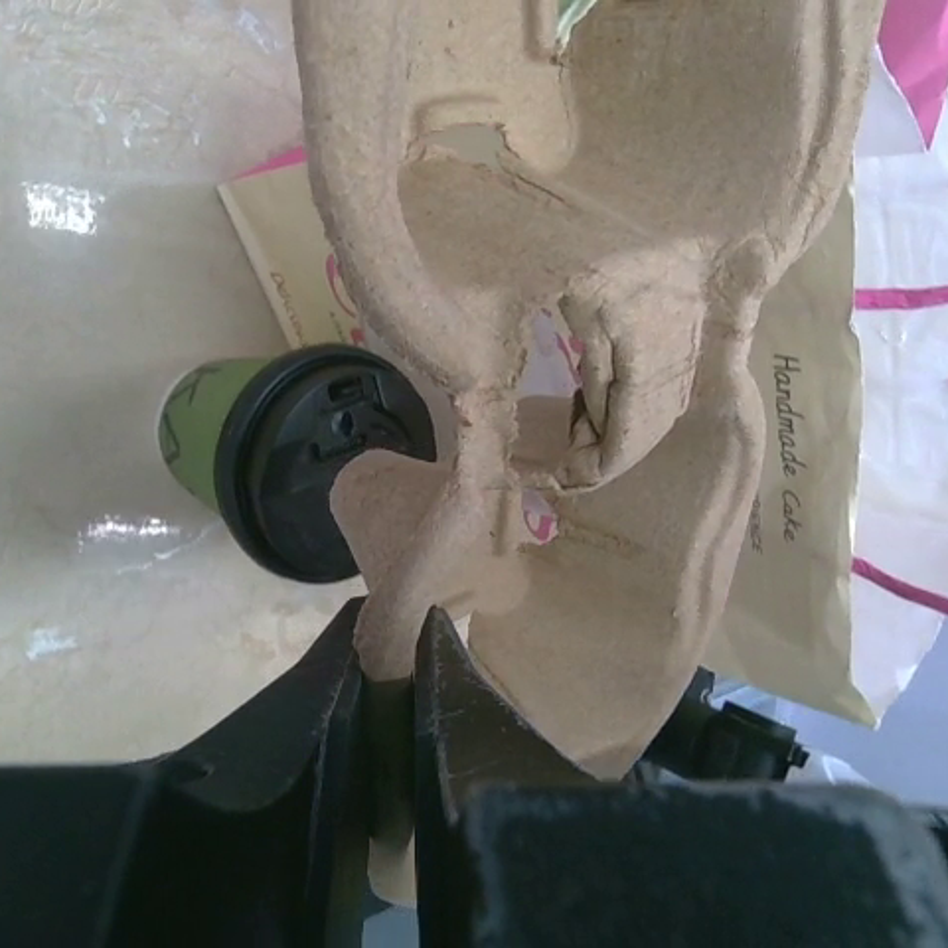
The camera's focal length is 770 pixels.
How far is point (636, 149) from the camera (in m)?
0.12
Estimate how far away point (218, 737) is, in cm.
8.0
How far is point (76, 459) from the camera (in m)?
0.33
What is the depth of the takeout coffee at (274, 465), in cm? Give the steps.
Real span ~ 7.6 cm
Endpoints: (231, 531), (352, 349)
Span in the image = sqrt((352 - 231)**2 + (531 - 349)**2) = 219 px
Distance from the camera = focal length * real span / span in the image = 770 * 7.6 / 219 = 26.7 cm
